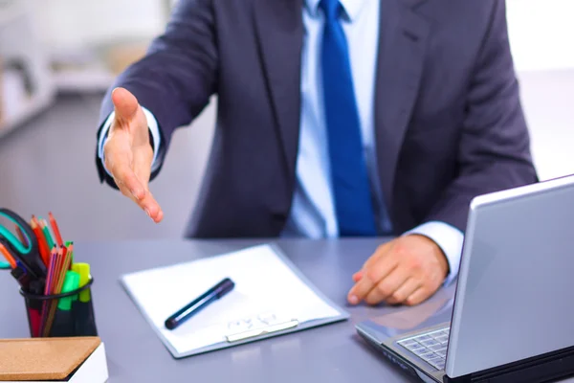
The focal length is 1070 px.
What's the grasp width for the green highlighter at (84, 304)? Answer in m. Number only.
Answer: 0.02
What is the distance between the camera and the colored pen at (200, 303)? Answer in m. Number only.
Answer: 1.44
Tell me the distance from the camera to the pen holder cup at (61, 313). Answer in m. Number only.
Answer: 1.33
